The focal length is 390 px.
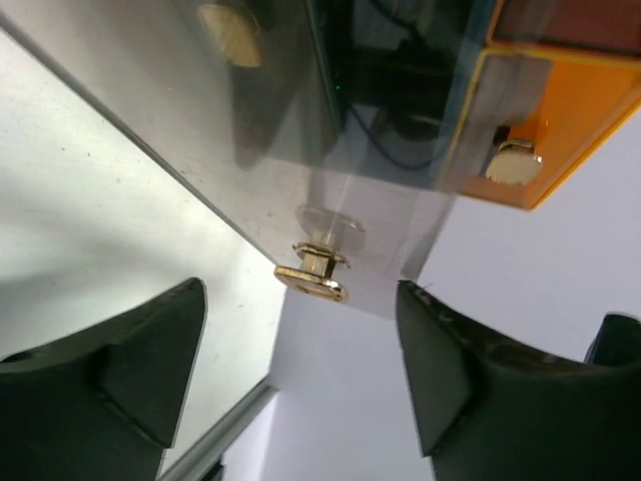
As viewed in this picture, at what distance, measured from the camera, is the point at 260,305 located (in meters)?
0.464

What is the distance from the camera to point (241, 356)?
1.444 ft

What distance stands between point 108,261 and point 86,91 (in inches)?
3.42

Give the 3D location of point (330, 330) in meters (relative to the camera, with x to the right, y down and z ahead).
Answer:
(0.026, 0.131, 0.603)

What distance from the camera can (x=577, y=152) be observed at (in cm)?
22.5

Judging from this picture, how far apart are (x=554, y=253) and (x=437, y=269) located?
15.3 centimetres

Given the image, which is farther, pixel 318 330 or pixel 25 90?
pixel 318 330

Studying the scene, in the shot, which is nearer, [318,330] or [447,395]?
[447,395]

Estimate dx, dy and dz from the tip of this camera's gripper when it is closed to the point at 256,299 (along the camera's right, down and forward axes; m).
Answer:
(-0.058, 0.045, 0.295)

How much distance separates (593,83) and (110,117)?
22.5 cm

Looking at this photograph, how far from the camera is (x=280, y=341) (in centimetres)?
62.3

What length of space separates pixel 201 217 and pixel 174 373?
191 mm

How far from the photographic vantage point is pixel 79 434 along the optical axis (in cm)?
7.1

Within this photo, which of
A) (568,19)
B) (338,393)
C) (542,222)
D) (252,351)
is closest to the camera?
(568,19)

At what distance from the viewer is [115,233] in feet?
0.698

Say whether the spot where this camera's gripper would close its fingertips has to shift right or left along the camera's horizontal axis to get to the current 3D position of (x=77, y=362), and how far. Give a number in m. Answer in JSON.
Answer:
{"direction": "left", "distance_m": 0.038}

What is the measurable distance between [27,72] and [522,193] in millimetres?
302

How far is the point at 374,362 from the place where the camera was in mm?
590

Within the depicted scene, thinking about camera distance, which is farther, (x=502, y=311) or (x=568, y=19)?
(x=502, y=311)

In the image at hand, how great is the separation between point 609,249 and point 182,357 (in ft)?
1.876

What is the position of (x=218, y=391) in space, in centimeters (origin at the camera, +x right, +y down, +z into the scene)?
(-9.7, 15.1, 40.2)

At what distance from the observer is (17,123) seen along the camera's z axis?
14.9 cm

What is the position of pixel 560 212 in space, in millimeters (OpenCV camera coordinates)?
(329, -42, 518)

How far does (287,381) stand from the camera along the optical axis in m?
0.625

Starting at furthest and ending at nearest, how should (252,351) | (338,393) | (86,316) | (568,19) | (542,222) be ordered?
(338,393) > (542,222) > (252,351) > (86,316) > (568,19)

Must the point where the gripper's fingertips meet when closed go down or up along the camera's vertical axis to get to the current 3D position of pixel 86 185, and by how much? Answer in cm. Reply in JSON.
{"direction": "up", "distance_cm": 4.5}

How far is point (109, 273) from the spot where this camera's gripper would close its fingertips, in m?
0.126
